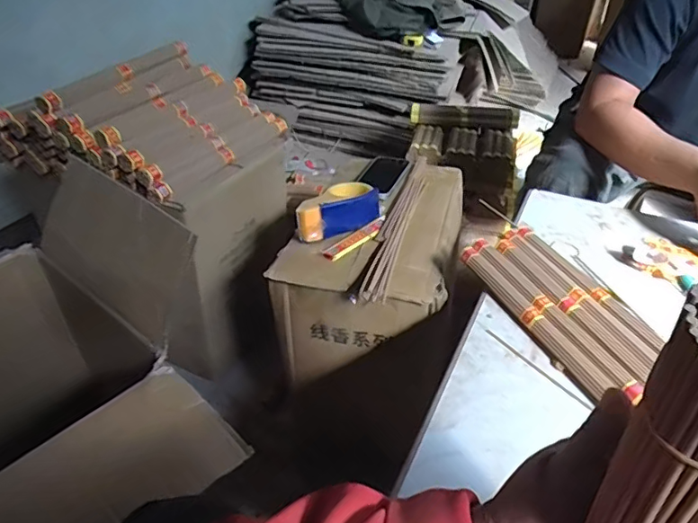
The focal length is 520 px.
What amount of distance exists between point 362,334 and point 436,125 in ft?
2.95

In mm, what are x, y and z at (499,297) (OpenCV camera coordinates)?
(199, 48, 684)

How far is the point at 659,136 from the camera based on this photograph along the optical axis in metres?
0.83

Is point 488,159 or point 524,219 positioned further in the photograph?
point 488,159

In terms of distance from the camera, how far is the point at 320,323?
2.736 ft

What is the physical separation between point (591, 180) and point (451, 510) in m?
0.83

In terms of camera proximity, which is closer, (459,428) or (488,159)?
(459,428)

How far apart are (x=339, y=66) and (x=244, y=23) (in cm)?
51.8

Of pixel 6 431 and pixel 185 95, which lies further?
pixel 185 95

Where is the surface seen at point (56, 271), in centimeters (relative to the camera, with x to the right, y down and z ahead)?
(-42.4, 1.5, 77.4)

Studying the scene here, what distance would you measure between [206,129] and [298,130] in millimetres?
988

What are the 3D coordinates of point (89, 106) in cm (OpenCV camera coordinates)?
(-43.0, -25.7, 88.4)

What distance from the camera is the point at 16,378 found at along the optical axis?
0.83 meters

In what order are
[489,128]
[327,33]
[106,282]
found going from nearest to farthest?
[106,282] → [489,128] → [327,33]

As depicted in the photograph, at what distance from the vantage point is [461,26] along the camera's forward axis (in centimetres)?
182.0

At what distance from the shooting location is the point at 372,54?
1.78 meters

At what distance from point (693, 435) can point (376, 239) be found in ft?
2.29

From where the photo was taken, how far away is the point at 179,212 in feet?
2.96

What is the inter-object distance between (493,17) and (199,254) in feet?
5.22

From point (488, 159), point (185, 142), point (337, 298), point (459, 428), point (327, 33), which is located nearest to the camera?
point (459, 428)

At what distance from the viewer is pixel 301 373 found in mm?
904

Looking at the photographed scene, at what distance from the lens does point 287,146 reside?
1.92m

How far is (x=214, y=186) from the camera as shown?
945 mm
